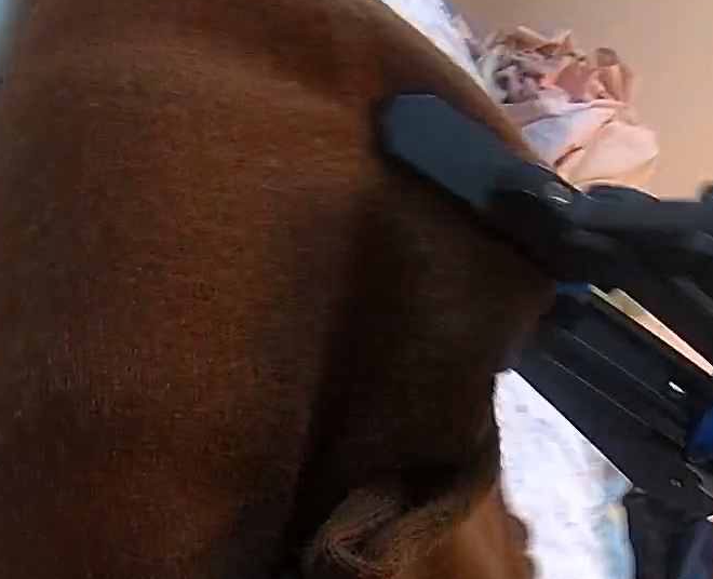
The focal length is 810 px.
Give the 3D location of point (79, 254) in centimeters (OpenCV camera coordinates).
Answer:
(-4.2, -0.6, 11.7)

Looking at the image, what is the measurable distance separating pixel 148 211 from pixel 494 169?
0.210ft

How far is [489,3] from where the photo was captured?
2149 mm

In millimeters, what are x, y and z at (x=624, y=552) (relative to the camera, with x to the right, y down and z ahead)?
(260, 246, 712)

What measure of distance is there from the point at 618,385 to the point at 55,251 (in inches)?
5.91

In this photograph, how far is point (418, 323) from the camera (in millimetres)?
139

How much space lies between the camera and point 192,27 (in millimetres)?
140

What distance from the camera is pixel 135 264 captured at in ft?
0.389

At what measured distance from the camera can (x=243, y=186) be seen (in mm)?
130

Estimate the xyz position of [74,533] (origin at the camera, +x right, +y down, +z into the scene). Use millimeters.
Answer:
(-40, 34, 105)

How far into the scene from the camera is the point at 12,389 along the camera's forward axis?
4.24 inches

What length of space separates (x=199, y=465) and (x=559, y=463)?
1.518 feet

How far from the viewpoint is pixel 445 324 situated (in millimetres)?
140

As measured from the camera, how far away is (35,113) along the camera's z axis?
0.411ft

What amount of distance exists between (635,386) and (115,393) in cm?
14.3

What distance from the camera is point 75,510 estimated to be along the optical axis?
0.106 m

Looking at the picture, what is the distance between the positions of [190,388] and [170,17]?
0.069m

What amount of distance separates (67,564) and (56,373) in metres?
0.027
